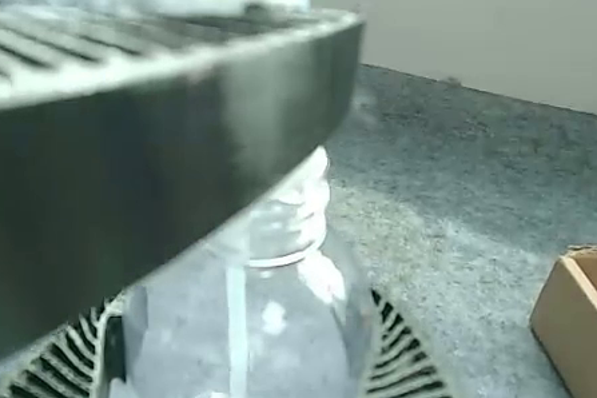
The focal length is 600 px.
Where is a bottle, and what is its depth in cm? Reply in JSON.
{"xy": [250, 333], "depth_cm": 10.3}
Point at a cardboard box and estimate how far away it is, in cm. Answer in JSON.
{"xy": [582, 319], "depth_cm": 22.9}
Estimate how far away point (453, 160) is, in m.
0.363
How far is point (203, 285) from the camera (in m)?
0.101
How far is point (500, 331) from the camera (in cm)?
26.2
